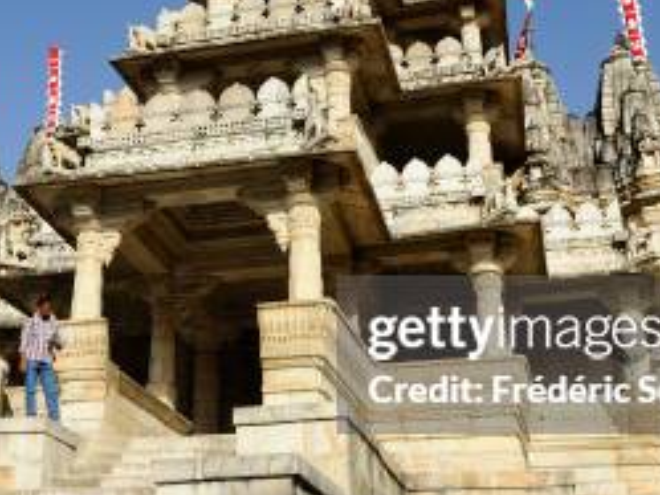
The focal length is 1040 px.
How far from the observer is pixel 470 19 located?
25122 millimetres

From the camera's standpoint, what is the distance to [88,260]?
57.7 feet

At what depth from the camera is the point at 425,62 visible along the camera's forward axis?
2506cm

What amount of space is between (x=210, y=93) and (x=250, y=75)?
37.9 inches

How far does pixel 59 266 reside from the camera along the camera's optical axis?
21749 millimetres

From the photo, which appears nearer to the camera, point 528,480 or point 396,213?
point 528,480

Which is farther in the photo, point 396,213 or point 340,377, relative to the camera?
point 396,213

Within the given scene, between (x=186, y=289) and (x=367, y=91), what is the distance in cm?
621

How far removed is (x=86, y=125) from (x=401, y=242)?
253 inches

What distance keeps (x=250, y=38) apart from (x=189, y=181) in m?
5.40

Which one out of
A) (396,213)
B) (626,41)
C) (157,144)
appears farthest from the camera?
(626,41)

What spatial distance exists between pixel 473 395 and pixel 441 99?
8370mm

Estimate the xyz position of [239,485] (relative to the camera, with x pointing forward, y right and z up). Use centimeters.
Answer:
(950, -83, -215)

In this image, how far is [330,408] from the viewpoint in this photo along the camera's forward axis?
37.7ft

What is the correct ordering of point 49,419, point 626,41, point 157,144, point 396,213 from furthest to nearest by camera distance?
point 626,41
point 396,213
point 157,144
point 49,419

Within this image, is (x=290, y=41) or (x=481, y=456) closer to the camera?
(x=481, y=456)

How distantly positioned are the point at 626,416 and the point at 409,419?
5834 millimetres

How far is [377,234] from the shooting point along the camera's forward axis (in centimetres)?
1981

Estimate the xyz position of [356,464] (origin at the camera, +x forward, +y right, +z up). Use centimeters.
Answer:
(1180, 26, -239)

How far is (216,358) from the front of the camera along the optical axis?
2228cm

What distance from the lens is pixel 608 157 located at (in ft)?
122

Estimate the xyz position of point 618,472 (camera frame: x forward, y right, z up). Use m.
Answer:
(20.85, 5.36, -4.21)

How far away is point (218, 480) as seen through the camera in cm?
953
